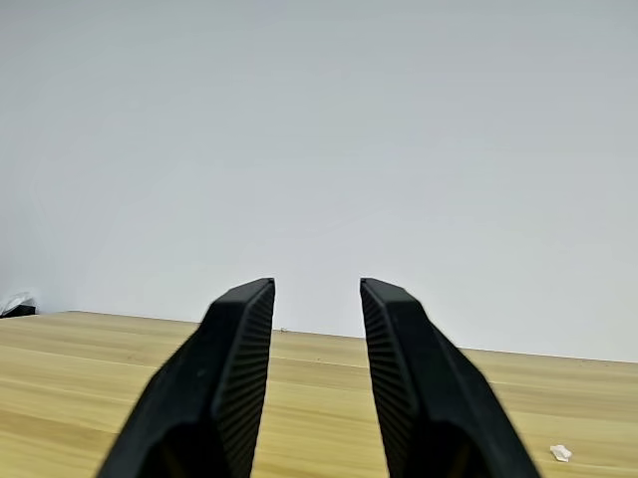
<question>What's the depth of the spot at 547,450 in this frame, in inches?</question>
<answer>about 12.3 in</answer>
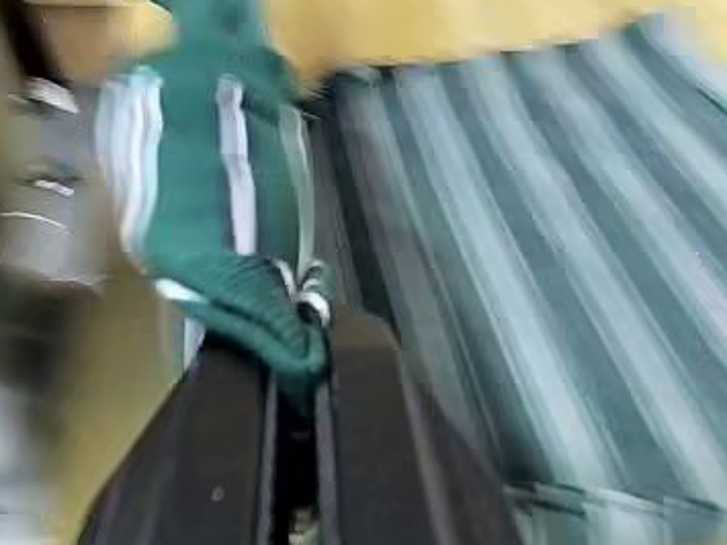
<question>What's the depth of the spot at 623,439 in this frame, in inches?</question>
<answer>about 8.4 in</answer>
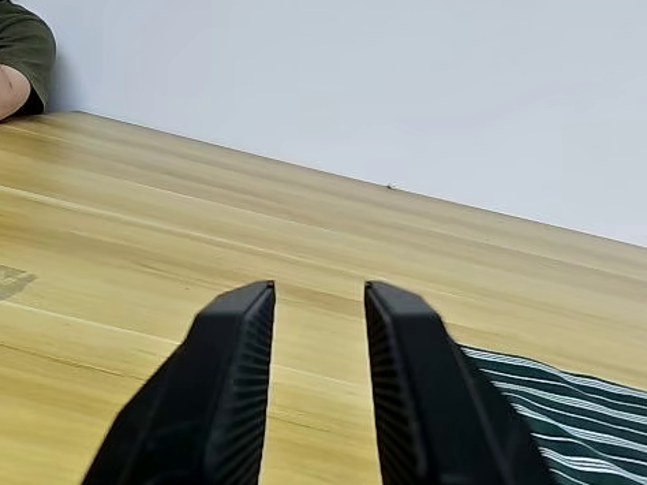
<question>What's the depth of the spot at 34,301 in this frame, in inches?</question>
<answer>about 10.9 in</answer>
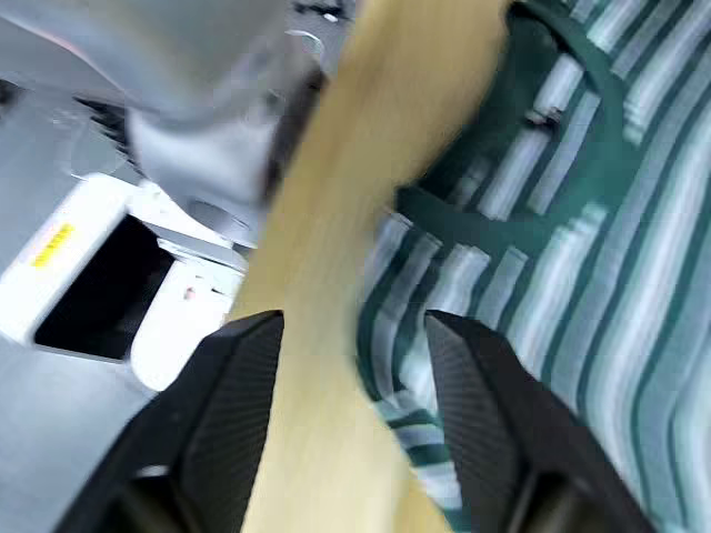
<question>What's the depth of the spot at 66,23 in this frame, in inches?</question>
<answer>about 3.9 in</answer>
